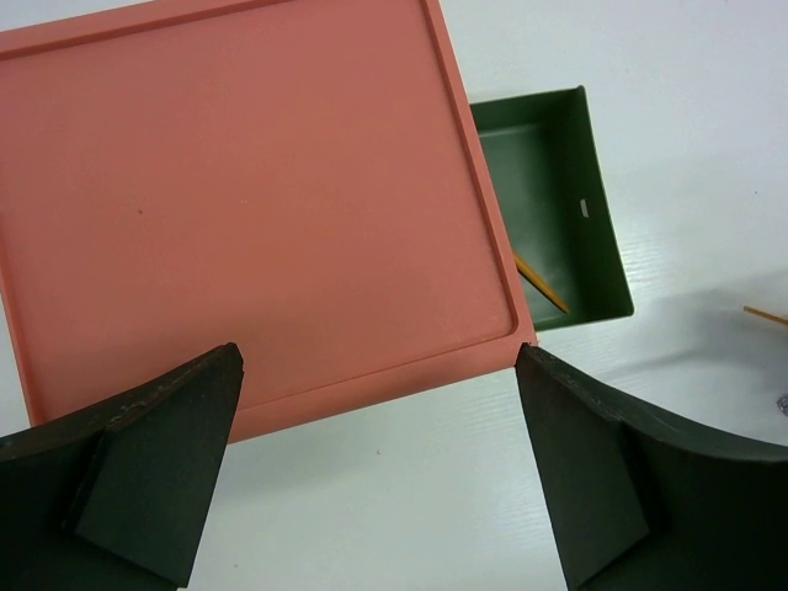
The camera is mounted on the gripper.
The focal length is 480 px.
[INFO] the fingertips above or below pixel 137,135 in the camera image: Below.
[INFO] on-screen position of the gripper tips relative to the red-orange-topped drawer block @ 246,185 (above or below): Below.
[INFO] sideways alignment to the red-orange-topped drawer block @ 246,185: Left: 5.5 centimeters.
